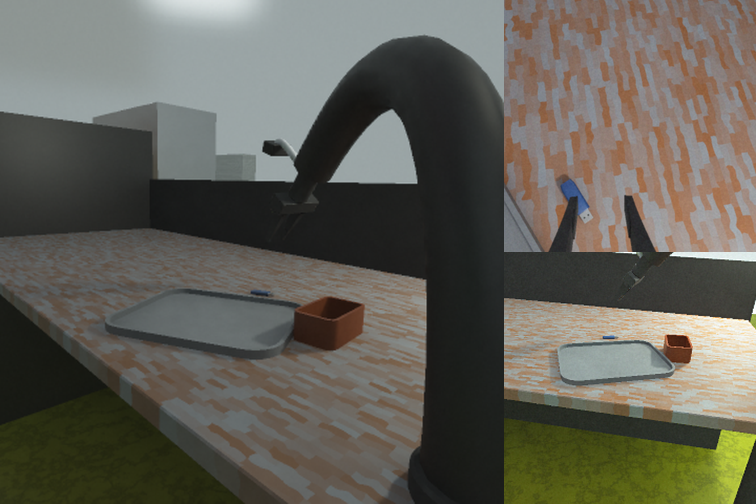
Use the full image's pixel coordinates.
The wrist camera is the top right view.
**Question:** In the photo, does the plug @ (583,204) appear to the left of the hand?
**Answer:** Yes

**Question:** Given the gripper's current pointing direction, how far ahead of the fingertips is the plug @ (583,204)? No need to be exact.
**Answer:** 88 millimeters

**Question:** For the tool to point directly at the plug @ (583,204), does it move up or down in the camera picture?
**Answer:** Down

